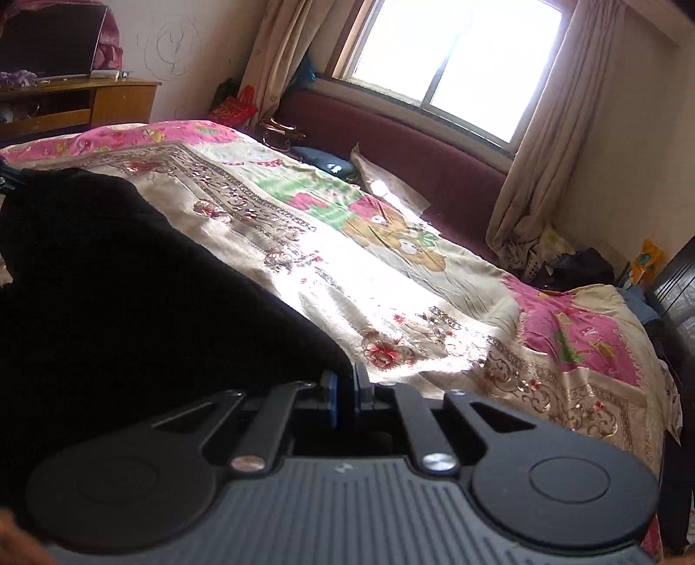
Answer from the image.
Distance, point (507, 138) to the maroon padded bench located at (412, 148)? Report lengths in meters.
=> 0.679 m.
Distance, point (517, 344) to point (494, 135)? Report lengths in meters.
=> 1.762 m.
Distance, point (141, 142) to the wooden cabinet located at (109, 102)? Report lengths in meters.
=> 0.588 m.
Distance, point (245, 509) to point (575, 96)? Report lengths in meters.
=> 2.145 m.
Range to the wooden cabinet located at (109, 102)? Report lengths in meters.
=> 0.984 m.
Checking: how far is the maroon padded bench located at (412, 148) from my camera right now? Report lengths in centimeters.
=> 178.5 cm.
